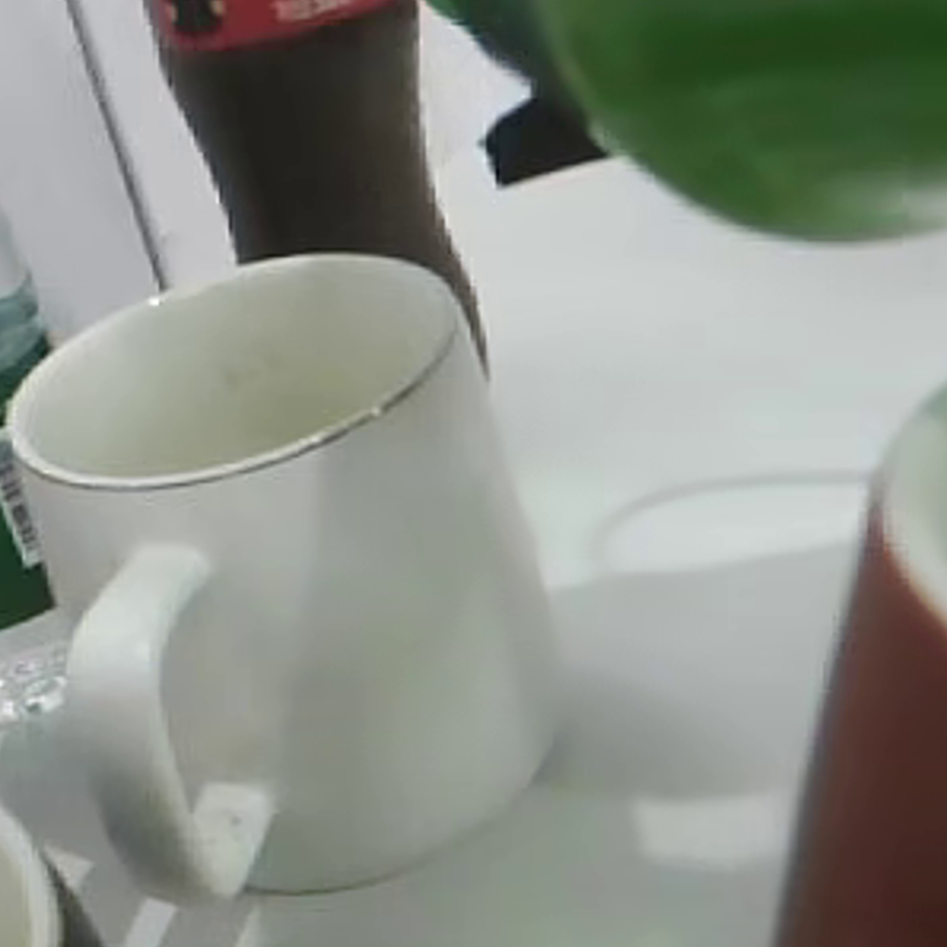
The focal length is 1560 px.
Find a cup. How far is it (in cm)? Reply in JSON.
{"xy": [287, 551], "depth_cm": 24.2}
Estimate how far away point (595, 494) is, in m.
0.36
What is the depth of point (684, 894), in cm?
25.6
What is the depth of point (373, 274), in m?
0.29
